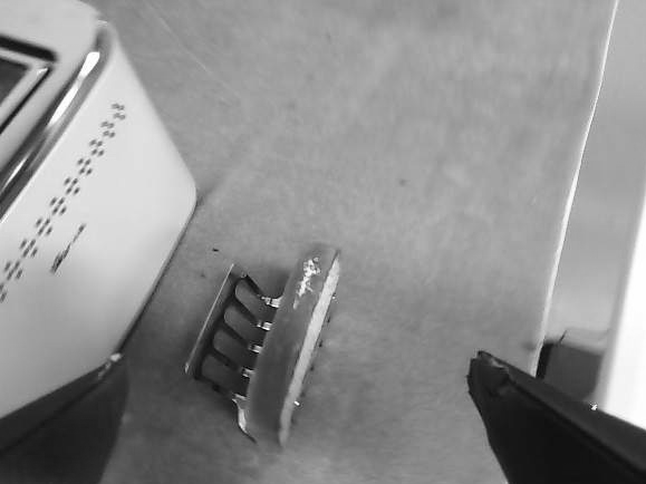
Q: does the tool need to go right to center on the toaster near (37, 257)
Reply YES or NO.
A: NO
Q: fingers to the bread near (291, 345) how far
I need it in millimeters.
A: ~114mm
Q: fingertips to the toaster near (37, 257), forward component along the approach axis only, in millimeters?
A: ~145mm
